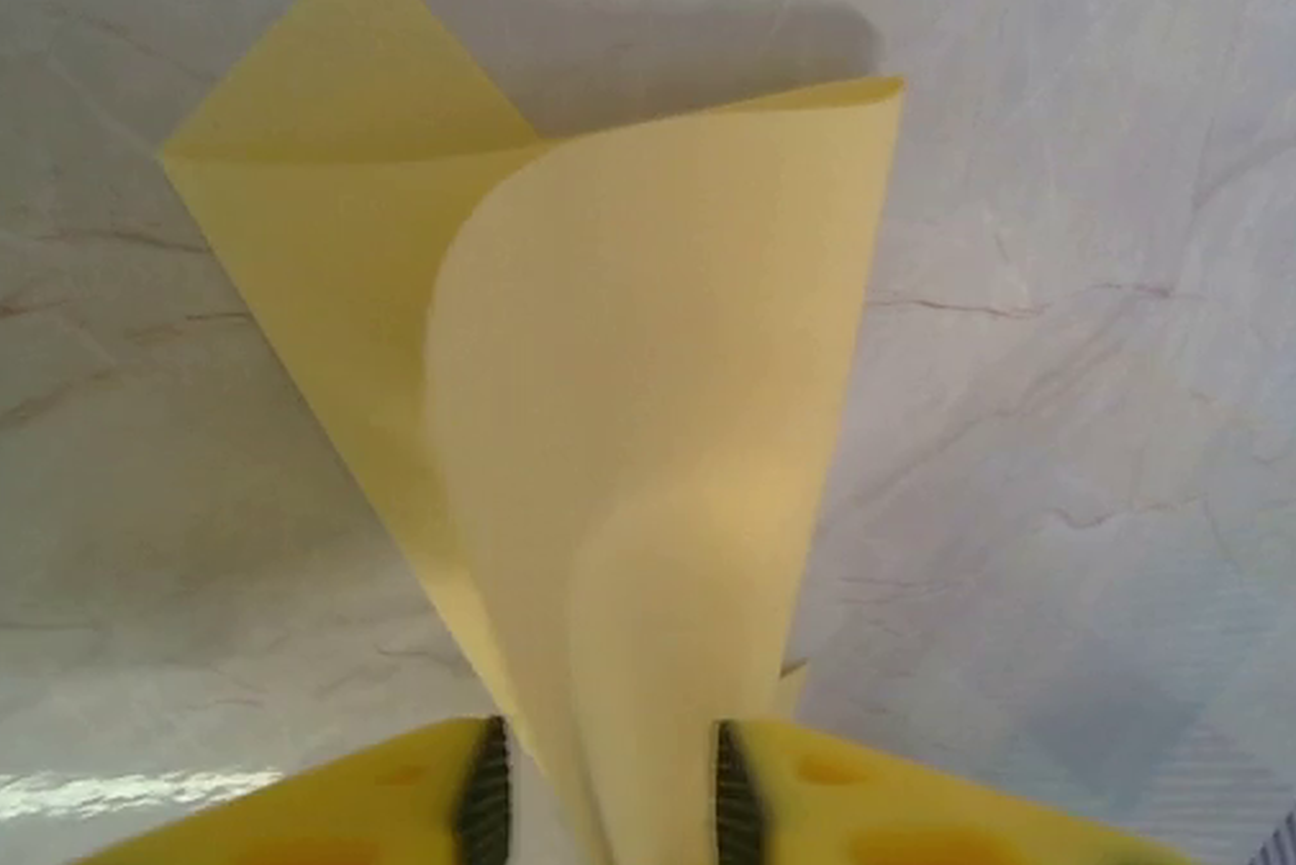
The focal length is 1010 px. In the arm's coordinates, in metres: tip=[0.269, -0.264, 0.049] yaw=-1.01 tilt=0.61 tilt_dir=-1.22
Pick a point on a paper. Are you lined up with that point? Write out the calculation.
Paper: pixel (568, 352)
Spot straight below the gripper: (479, 607)
Offset right in the image ≈ 0.012 m
Offset up in the image ≈ 0.029 m
Image right, in the arm's axes = (cos(yaw), sin(yaw)) = (cos(-1.01), sin(-1.01)) = (0.532, -0.847)
Image up, in the arm's axes = (-sin(yaw), cos(yaw)) = (0.847, 0.532)
Move = offset right × image right + offset up × image up = 0.012 × (0.532, -0.847) + 0.029 × (0.847, 0.532) = (0.031, 0.005) m
Goal = tip + move = (0.269, -0.264) + (0.031, 0.005) = (0.300, -0.259) m
Length of the move = √(0.031² + 0.005²) = 0.031 m
Lined up (within 0.02 m)? 0.031 ≥ 0.02, so no
